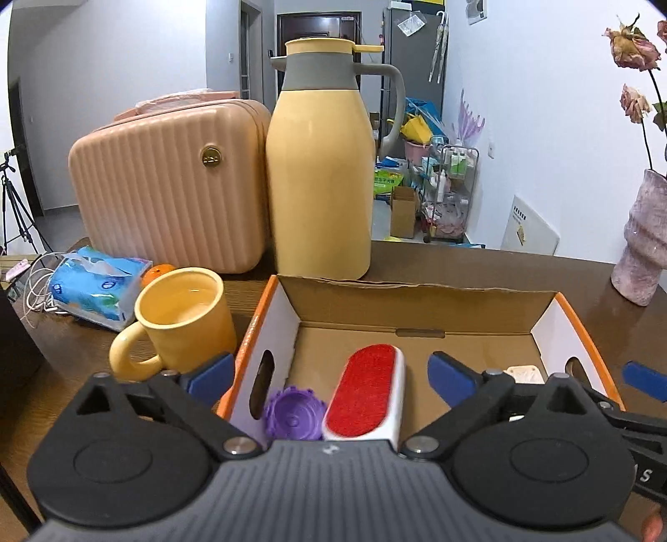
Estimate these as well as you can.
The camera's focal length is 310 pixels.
Which is the far one, the pink ribbed case at (171, 184) or the purple cap at (294, 419)? Tell me briefly.
Answer:
The pink ribbed case is further.
Tell me the distance between the camera and the red lint brush at (367, 394). Tell me briefly.
Answer:
Looks like 8.6 inches.
Could you check if the cardboard box at (417, 300) is closer to the camera than 22 inches? Reply YES or NO.
Answer:
YES.
How far is the yellow thermos jug at (321, 167) from where the picture was taken? Tell me briefly.
Answer:
Depth: 13.0 inches.
What's the spatial distance between the purple cap at (294, 419) and the cardboard box at (417, 300)? Tell me briefly.
Answer:
Close to 6.8 inches.
which of the tissue pack at (98, 288) and point (323, 15) does the camera see from farther away
Tell me briefly.
Answer:
The more distant is point (323, 15).
Depth reading at point (462, 120)? Tell me briefly.
Answer:
74.9 inches.
